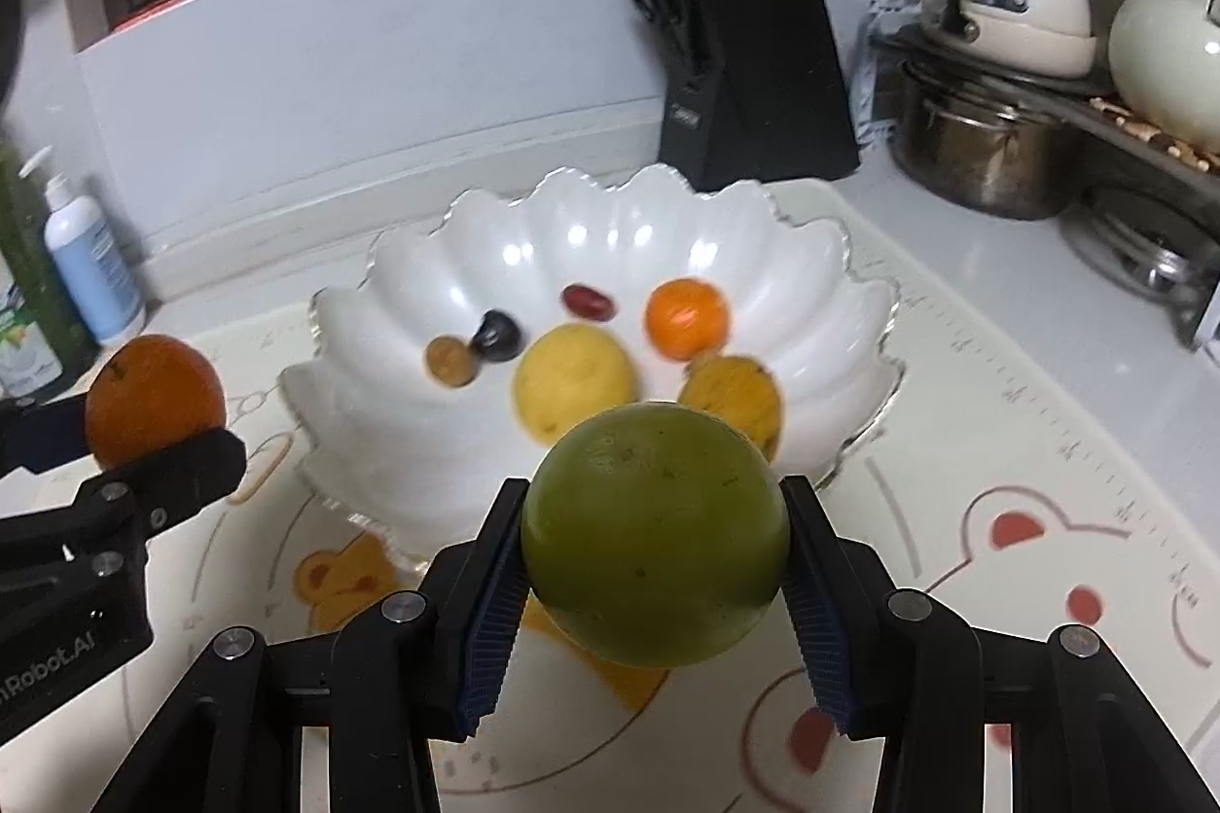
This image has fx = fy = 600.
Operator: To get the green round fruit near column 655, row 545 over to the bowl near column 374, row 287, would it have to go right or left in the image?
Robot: Left
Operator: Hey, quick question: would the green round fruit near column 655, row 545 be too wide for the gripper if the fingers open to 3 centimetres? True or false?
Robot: True
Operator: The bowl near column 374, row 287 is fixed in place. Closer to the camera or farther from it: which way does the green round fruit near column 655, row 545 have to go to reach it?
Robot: Farther
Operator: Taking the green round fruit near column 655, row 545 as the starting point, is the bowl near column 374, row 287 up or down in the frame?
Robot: Up
